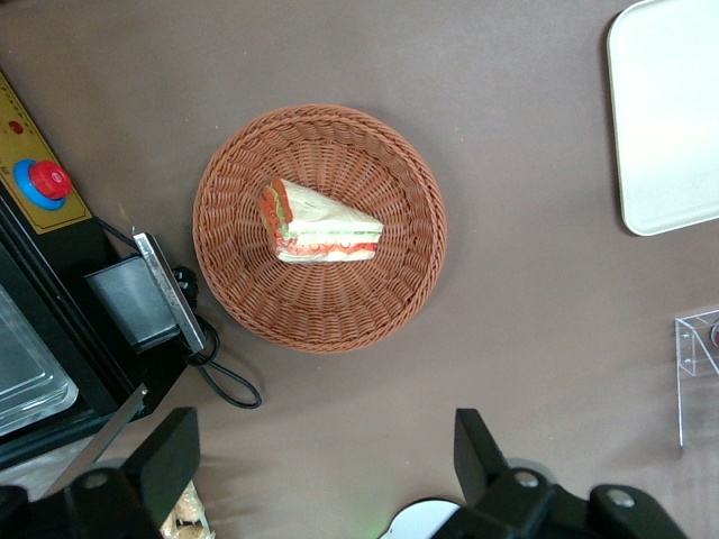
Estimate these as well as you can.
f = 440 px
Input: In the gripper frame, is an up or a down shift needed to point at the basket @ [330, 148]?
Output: up
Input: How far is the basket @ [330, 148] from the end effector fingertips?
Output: approx. 39.9 centimetres
